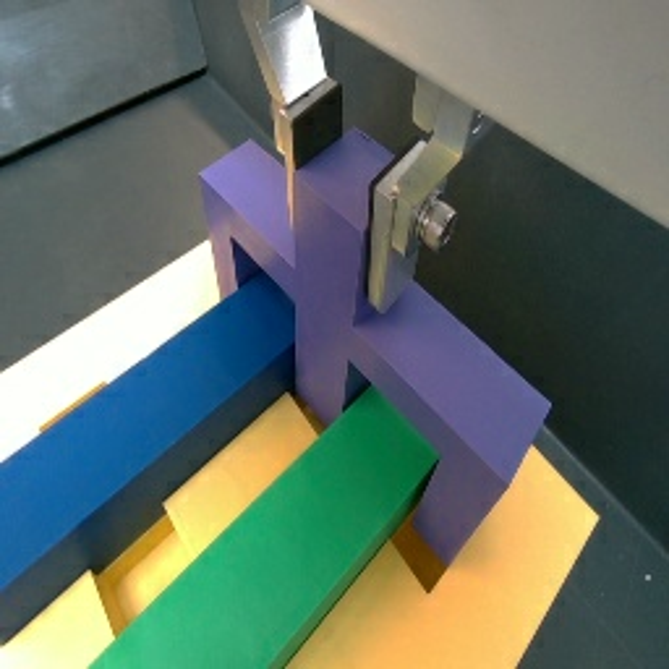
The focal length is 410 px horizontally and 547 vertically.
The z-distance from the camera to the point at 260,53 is 118 millimeters.
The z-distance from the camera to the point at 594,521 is 187 millimeters.
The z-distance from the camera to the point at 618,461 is 242 millimeters.
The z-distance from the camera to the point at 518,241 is 255 millimeters.
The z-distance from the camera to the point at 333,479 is 163 millimeters.
